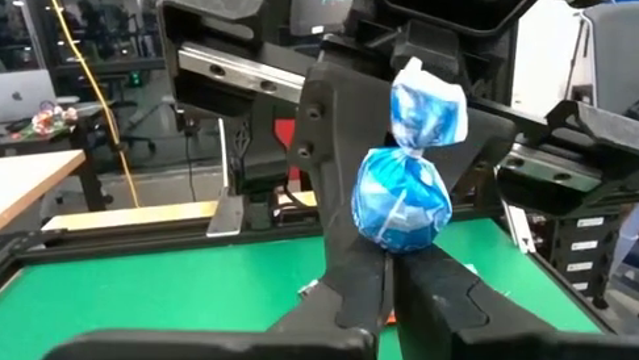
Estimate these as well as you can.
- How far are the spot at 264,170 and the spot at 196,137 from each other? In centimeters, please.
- 305.7 cm.
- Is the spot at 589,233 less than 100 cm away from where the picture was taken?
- Yes.
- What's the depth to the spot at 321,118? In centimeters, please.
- 15.0 cm.
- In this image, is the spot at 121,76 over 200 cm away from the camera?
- Yes.
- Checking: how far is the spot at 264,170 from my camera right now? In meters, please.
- 0.605 m.
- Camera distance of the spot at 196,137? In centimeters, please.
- 349.8 cm.
